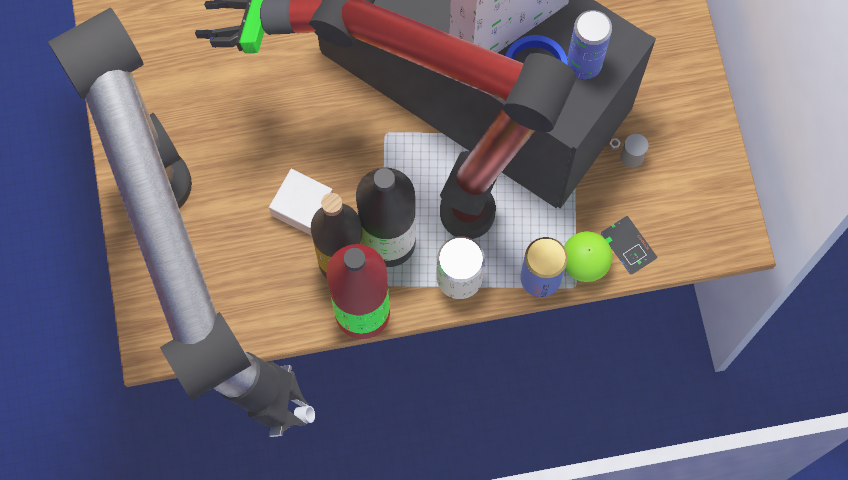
> Less than 4 meters from the camera: is that where the bottle seen at (359, 291) is? True or false?
true
> Between the can seen at (460, 267) and the card seen at (629, 245), what's the distance in meters? A rough figure will do.
0.3 meters
> Is it the case that point (95, 237) lies farther from the camera than point (578, 11)? True or false?
true
> does the camera sit more than 6 meters from point (448, 126)
True or false?
false
> Please tell me whether point (668, 402) or the card seen at (629, 245) is farther from the camera.
point (668, 402)
